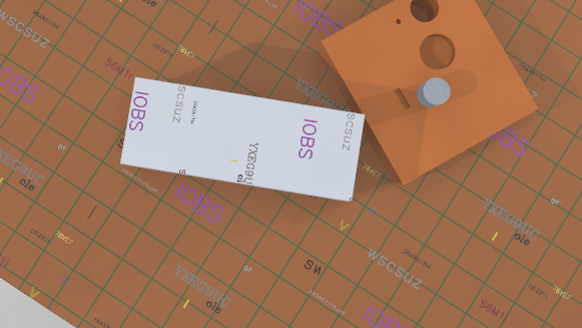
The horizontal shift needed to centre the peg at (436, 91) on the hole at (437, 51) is 4.5 centimetres.
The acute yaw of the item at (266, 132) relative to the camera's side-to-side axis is 9°.
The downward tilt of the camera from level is 85°.
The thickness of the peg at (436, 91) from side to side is 2.7 centimetres.
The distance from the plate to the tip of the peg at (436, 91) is 2.4 centimetres.
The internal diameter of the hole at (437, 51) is 3.7 centimetres.
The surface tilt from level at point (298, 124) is 0°.
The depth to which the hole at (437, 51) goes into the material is 1.3 centimetres.
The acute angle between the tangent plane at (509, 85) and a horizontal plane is 0°.
